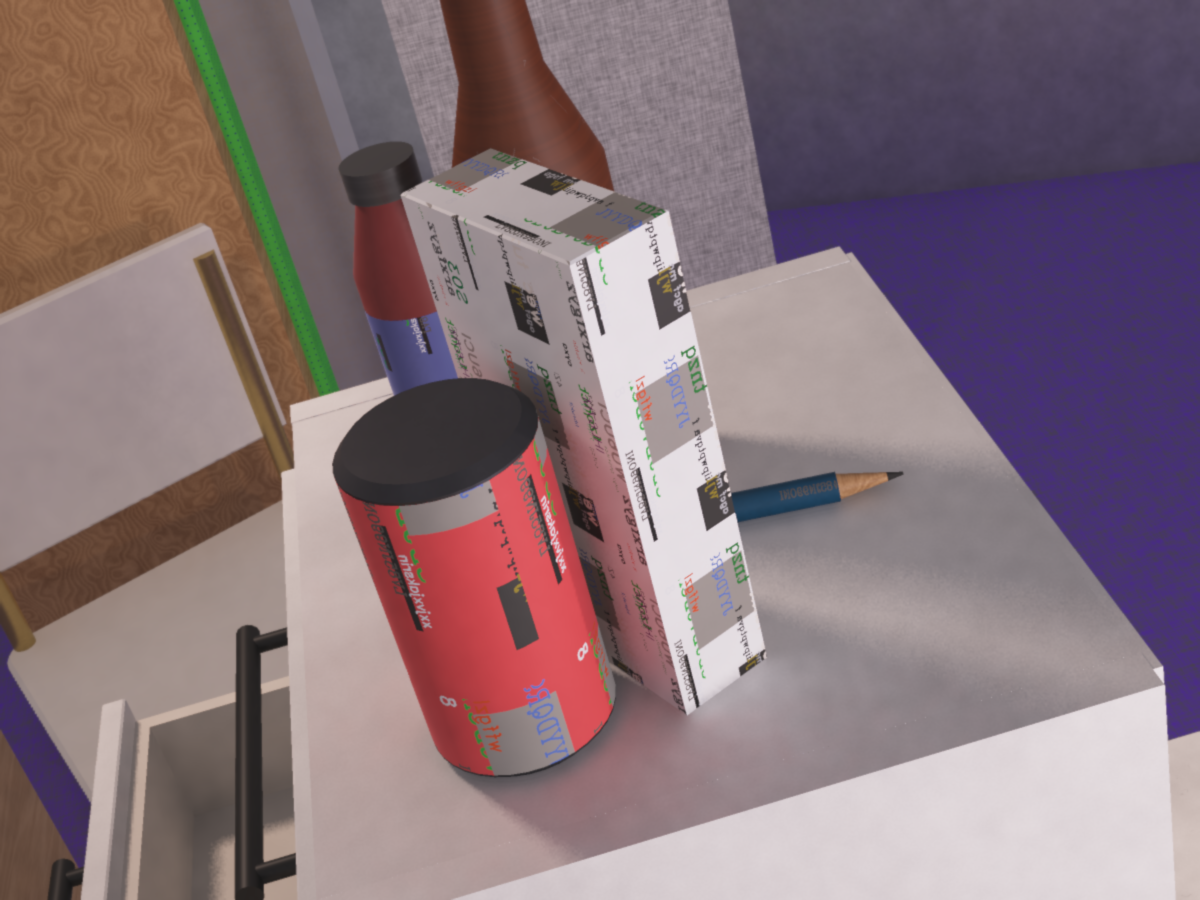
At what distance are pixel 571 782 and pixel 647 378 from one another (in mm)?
142

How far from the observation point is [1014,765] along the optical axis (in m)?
0.536

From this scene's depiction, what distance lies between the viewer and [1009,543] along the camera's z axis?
0.605 meters

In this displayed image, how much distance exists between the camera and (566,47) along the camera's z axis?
207.4 centimetres

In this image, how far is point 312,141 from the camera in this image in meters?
2.848

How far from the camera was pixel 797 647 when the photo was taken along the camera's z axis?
0.584 meters

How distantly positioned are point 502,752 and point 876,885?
0.429 ft

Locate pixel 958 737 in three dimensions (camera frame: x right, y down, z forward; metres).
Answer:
(0.113, 0.091, 0.531)

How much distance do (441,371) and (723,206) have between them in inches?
62.59

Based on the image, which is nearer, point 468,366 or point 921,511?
point 468,366

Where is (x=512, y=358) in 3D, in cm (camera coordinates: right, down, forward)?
(-2.8, -2.9, 53.6)

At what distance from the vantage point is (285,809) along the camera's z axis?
0.871 meters

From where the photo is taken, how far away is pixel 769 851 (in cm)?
53.6

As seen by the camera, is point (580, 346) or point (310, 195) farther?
point (310, 195)

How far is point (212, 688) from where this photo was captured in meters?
1.881

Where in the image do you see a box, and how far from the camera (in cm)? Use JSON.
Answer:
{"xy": [603, 401], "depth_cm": 49.9}

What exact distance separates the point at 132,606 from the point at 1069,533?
1347 mm

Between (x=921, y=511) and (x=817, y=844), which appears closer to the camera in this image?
(x=817, y=844)
